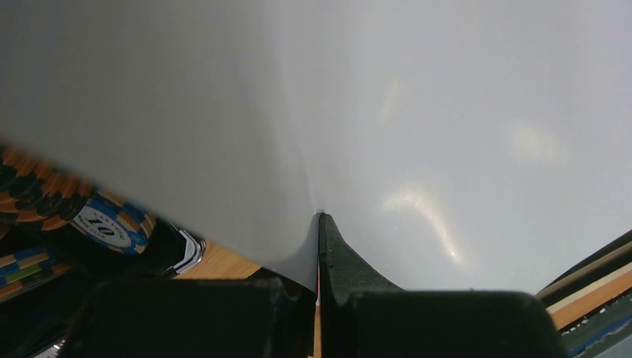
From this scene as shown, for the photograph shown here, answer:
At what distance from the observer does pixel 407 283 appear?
248 mm

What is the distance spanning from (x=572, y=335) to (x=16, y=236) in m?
0.540

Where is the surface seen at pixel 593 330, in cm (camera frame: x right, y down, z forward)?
(34.8, 19.0, 40.7)

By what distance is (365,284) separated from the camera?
73 mm

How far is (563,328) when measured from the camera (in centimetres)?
38.4

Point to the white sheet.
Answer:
(417,112)

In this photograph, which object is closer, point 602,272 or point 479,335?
point 479,335

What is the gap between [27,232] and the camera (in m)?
0.125

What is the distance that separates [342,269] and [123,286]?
5.7cm

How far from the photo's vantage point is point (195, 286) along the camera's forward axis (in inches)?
1.35

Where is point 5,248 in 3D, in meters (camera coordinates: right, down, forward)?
(-0.120, 0.025, 0.121)

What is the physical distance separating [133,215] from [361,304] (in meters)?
0.121

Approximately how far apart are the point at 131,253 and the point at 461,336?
0.493ft

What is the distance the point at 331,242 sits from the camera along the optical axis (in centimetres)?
10.5

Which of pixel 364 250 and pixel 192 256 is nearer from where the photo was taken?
pixel 192 256

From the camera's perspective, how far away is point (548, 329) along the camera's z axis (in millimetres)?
32

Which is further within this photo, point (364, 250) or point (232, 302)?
point (364, 250)

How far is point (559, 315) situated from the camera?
1.193 feet
